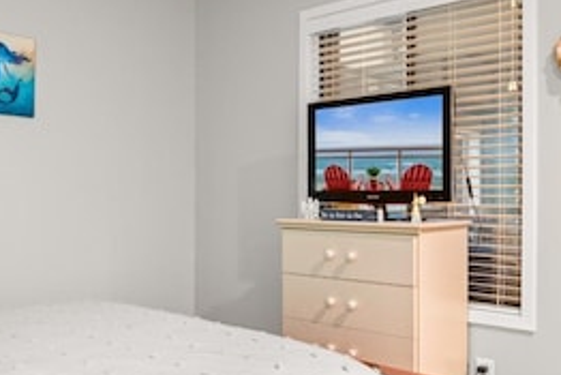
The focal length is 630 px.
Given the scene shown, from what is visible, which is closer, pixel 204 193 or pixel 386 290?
pixel 386 290

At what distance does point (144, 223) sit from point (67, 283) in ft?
1.99

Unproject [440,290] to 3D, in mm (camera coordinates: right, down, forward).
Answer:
(680, 439, 2662)

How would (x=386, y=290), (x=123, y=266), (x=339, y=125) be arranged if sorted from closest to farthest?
(x=386, y=290), (x=339, y=125), (x=123, y=266)

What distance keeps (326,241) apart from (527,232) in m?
0.88

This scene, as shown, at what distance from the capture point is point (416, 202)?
2745 mm

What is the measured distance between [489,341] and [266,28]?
215 centimetres

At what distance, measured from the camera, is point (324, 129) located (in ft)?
10.5

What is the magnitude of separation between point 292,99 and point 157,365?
7.36 feet

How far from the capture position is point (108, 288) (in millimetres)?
3618

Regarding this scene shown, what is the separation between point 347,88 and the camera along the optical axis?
346 cm

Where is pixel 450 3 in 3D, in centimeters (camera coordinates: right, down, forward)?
(81, -87, 300)

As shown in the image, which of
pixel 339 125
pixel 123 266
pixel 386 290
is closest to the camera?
pixel 386 290

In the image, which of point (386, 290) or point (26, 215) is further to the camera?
point (26, 215)

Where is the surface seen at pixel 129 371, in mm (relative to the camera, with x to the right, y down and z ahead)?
(-387, 474, 1617)

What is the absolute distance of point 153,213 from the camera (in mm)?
3889

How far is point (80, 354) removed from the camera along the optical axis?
1784 millimetres

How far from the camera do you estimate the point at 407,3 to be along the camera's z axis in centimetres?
313

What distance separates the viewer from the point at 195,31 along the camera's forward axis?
13.7 feet

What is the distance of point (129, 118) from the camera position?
376 cm

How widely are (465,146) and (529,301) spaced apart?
0.76 metres

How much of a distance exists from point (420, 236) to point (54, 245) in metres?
1.97

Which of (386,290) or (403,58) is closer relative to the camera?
(386,290)
